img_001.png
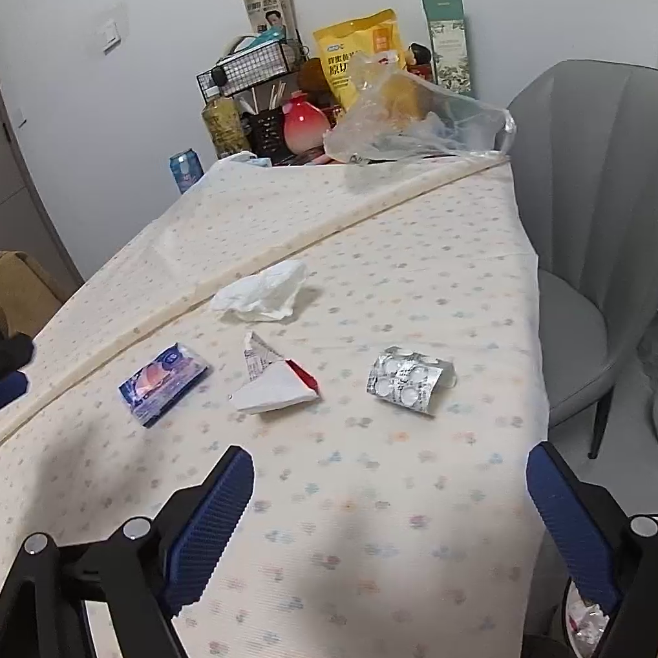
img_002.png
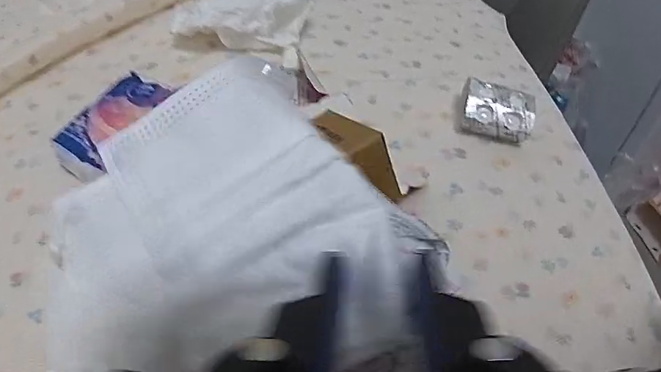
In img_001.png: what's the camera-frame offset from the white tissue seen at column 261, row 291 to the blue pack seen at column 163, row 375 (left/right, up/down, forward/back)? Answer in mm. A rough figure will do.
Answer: left 74, then down 69, then back 38
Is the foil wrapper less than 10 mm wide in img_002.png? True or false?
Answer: False
